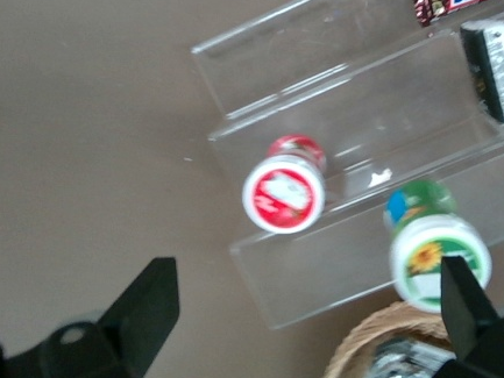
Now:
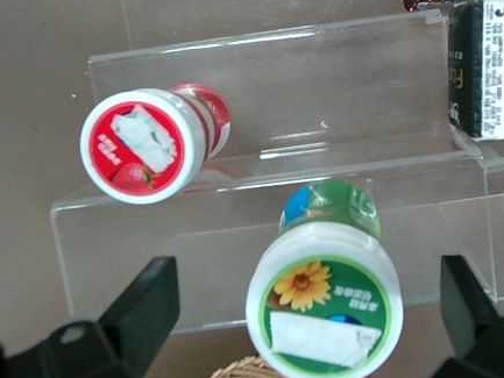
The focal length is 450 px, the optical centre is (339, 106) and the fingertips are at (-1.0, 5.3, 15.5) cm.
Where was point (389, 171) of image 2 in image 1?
[450, 164]
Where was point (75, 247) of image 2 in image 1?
[255, 269]
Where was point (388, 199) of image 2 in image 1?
[454, 182]
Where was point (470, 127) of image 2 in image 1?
[497, 116]
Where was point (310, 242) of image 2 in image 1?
[420, 233]
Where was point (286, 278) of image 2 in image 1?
[414, 256]
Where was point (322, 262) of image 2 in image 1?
[432, 242]
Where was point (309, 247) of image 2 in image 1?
[420, 236]
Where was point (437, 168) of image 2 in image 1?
[482, 152]
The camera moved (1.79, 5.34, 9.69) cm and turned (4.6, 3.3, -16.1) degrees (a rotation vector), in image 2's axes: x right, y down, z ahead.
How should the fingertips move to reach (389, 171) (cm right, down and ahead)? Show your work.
Same point in image 1: (450, 164)
Lens distortion: small
Without the rotation = (450, 164) rotated by (-4.6, -3.3, 16.1) degrees = (399, 225)
Parallax in y = 225 − 171 = 54 px
Pixels from centre = 225 − 106 = 119 px
Depth = (focal length × move down − pixels from centre × move ahead) ÷ parallax = (450 × 5.34 − 119 × 9.69) ÷ 54 = (2403 − 1153.11) ÷ 54 = 1249.89 ÷ 54 = 23.1 cm
Right of the camera = (x − centre x) × depth ÷ focal length = (389 − 339) × 23.1 ÷ 450 = 2.6 cm
Down from the camera = (y − centre y) × depth ÷ focal length = (171 − 106) × 23.1 ÷ 450 = 3.3 cm
Offset = (right, down, depth) − fingertips = (2.6, 3.3, 23.1) − (-1.0, 5.3, 15.5) = (3.6, -2.0, 7.6) cm
Would the fingertips close on that exact spot? no
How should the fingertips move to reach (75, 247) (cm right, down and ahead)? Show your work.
Same point in image 1: (255, 269)
Lens distortion: small
Without the rotation = (255, 269) rotated by (-4.6, -3.3, 16.1) degrees = (176, 278)
Parallax in x = 176 − 75 = 101 px
Pixels from centre = 176 − 339 = -163 px
Depth = (focal length × move right − pixels from centre × move ahead) ÷ parallax = (450 × 1.79 − (-163) × 9.69) ÷ 101 = (805.5 − (-1579.47)) ÷ 101 = 2384.97 ÷ 101 = 23.6 cm
Right of the camera ≈ -14.0 cm
Down from the camera ≈ 7.5 cm
Offset = (right, down, depth) − fingertips = (-14.0, 7.5, 23.6) − (-1.0, 5.3, 15.5) = (-13.0, 2.2, 8.1) cm
Would the fingertips close on that exact spot? no
